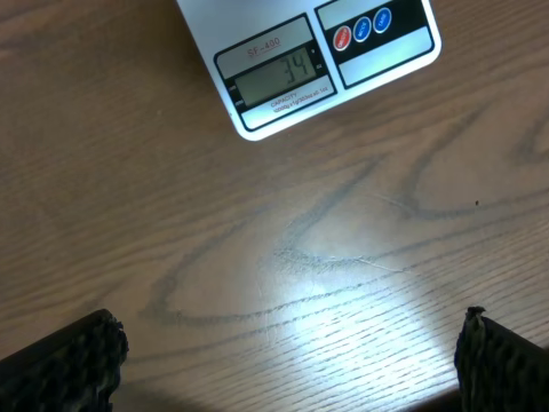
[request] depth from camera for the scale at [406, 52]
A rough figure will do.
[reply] It's 0.24 m away.
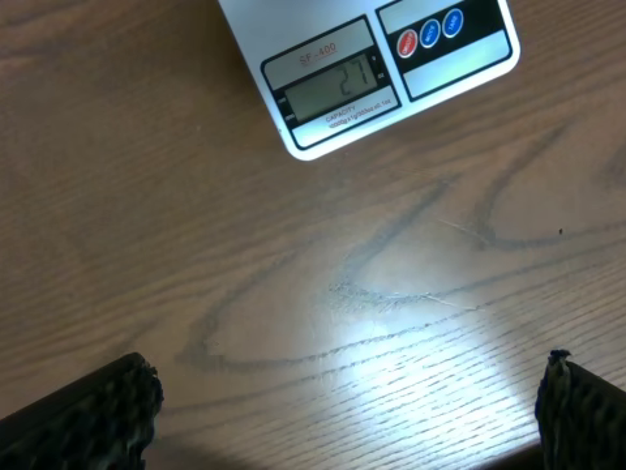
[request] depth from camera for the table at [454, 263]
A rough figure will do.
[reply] It's 0.27 m away.
